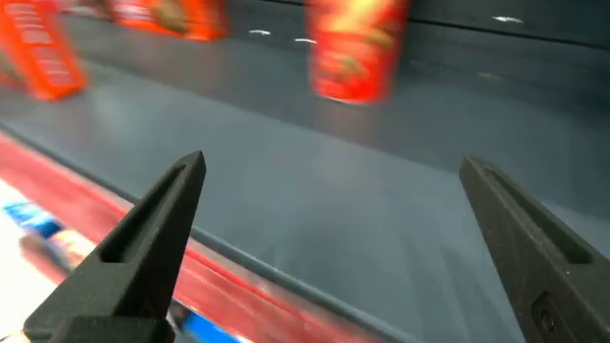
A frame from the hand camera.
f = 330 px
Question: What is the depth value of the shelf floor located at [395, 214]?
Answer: 22.7 centimetres

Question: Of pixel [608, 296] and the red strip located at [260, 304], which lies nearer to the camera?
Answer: pixel [608, 296]

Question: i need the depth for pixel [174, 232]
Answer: 9.2 centimetres

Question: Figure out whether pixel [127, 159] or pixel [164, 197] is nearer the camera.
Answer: pixel [164, 197]

